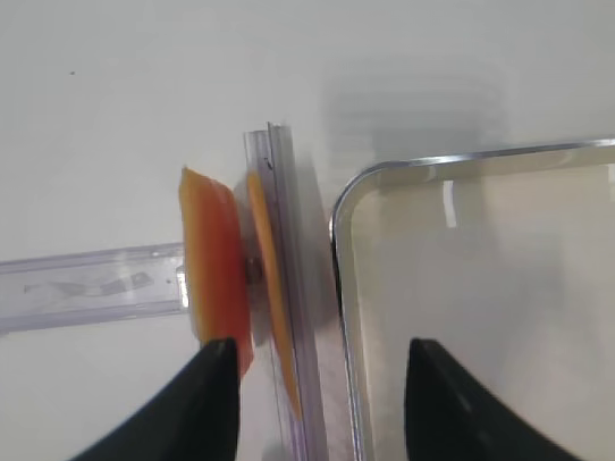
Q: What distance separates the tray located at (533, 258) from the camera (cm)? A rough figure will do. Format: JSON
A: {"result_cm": 28}
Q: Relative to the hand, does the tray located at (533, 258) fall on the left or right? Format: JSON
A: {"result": "right"}
